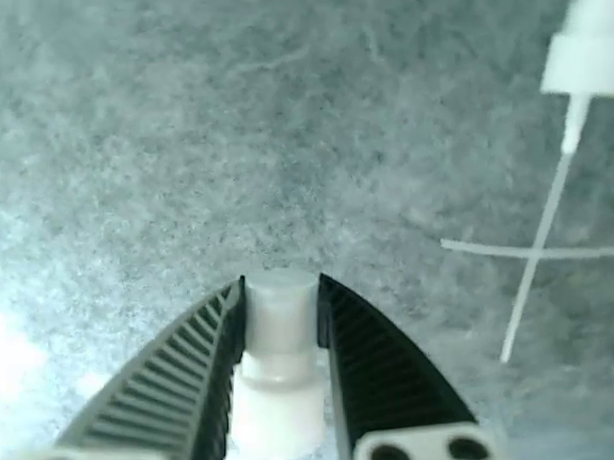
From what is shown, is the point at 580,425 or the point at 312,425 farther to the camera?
the point at 580,425

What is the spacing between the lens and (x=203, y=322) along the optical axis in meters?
0.112

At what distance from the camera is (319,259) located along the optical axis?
18.3 cm

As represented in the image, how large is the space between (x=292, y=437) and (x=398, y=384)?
49mm

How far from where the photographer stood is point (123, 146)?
17.5 cm

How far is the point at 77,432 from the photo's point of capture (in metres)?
0.080

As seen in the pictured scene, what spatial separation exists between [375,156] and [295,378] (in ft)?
0.263

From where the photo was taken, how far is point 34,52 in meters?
0.165

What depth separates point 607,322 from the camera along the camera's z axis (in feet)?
0.622

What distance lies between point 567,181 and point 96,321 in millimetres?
187

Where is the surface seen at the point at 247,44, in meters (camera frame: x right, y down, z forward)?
(-0.019, -0.060, 0.159)

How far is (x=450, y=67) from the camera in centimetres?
15.6

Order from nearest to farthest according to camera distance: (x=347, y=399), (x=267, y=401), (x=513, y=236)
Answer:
1. (x=347, y=399)
2. (x=267, y=401)
3. (x=513, y=236)

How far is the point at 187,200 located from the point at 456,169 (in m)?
0.097

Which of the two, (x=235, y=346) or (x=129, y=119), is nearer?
(x=235, y=346)

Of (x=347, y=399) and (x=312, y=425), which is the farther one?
(x=312, y=425)

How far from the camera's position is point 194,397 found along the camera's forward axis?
0.293 ft

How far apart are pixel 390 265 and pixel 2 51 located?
15.4 centimetres

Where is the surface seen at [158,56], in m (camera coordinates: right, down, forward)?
(-0.050, -0.058, 0.163)

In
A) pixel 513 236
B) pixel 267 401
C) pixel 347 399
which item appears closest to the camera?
pixel 347 399

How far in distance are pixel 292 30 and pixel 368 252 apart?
0.265 feet

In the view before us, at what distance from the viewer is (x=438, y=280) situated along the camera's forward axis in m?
0.182

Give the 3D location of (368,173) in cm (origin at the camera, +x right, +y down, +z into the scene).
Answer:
(2.1, -2.0, 16.9)
